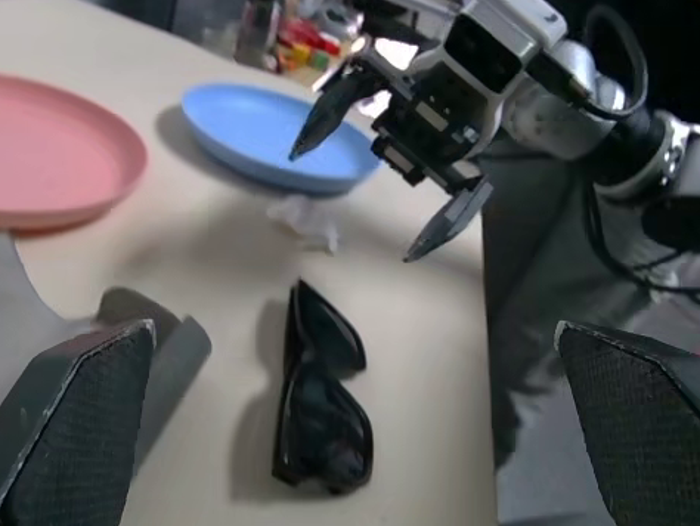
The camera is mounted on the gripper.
How much distance lies between the small white scrap seen at column 306, row 217 and the surface at column 616, row 495, point to point in cm? Round it. Reply in plain English.

Looks like 36 centimetres.

ok so the surface at column 130, row 277 and the small white scrap seen at column 306, row 217, which one is further away from the camera in this shot
Reply in plain English.

That's the small white scrap seen at column 306, row 217.

Give me the range from the camera to the surface at column 361, row 160. Measure in cm. Round it. Reply in plain English.

Approximately 58 centimetres.

Now find how far the surface at column 361, row 160 is from the surface at column 303, row 420. Measure in cm. Round it. Reply in plain English.

The distance is about 37 centimetres.

does the surface at column 392, row 328 sit closer to the lens than the surface at column 303, row 420 does

No.

What's the range from the camera to the surface at column 129, row 216 in cm? Round it. Reply in plain English.

Its depth is about 38 centimetres.

